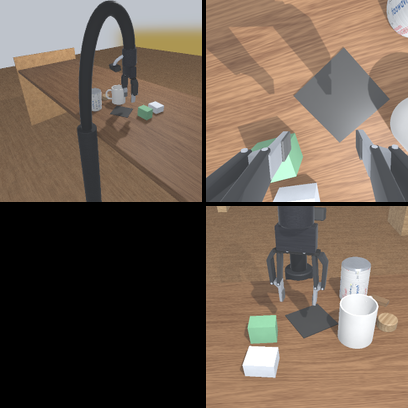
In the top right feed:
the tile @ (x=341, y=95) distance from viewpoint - 23.3 centimeters
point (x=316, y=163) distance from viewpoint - 26.2 centimeters
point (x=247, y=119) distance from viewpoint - 26.5 centimeters
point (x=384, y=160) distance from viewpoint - 9.7 centimeters
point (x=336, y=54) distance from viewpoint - 22.3 centimeters
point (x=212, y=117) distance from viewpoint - 27.3 centimeters
